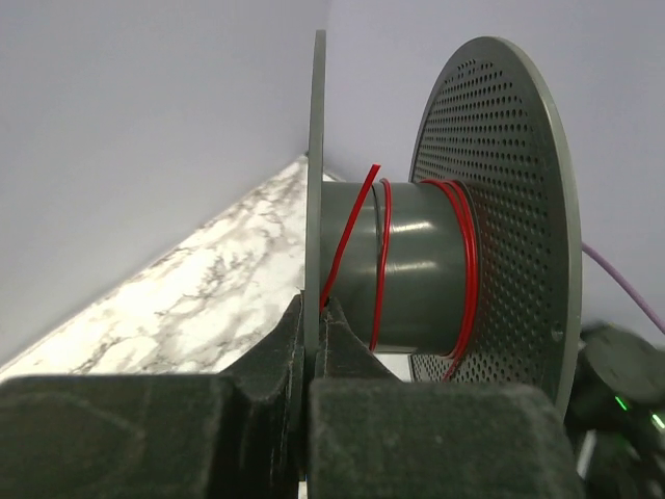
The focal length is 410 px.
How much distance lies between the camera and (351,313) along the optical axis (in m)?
0.157

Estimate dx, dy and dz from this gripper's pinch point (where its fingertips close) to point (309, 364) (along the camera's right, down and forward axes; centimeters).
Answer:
(0.1, 0.5, -6.1)

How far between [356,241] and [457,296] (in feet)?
0.149

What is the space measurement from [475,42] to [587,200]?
0.596 metres

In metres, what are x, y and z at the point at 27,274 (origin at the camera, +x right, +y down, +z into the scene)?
(-0.412, 0.028, 0.539)

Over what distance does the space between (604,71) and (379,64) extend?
1.169ft

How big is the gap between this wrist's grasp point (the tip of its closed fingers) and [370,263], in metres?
0.026

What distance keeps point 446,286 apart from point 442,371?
0.054 metres

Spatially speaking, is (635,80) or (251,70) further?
(251,70)

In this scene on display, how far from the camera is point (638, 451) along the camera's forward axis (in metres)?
0.330

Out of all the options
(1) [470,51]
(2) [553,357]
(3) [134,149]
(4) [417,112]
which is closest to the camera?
(2) [553,357]

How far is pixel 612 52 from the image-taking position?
1.702ft

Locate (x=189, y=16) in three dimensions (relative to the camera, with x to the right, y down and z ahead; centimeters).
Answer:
(-18.5, -30.3, 51.2)

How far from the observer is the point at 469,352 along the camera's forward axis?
16.5 centimetres

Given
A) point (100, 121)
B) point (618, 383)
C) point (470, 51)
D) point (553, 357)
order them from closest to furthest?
point (553, 357), point (470, 51), point (618, 383), point (100, 121)

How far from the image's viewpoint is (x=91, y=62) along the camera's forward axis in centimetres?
44.9

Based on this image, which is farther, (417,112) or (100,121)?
(417,112)

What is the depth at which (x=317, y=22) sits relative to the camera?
0.719m

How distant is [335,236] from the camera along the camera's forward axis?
0.507ft

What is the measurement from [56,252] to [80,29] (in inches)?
11.54

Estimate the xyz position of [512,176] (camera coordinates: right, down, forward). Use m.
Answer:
(0.059, -0.026, 0.134)

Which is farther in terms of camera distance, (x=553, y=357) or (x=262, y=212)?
(x=262, y=212)

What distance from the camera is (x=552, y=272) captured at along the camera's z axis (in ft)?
0.360

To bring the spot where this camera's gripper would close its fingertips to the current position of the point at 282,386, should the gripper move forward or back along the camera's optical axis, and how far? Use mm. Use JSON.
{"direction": "back", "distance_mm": 79}

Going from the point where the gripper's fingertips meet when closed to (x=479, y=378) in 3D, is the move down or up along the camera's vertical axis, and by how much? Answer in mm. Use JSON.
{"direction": "down", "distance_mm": 29}

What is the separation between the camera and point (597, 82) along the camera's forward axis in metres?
0.548

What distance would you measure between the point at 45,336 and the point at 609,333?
726 mm
